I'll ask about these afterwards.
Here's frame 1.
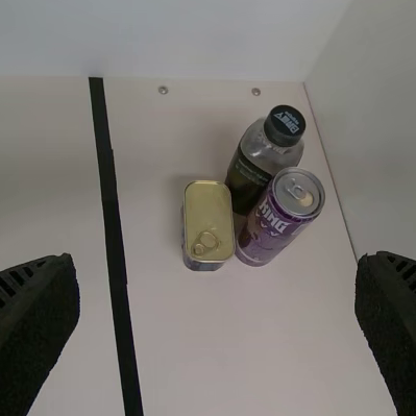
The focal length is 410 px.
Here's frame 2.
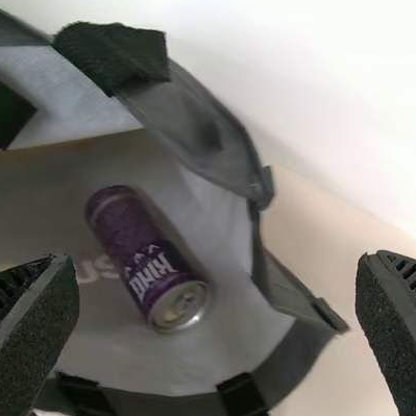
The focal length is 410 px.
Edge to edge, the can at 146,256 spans 0.051 metres.
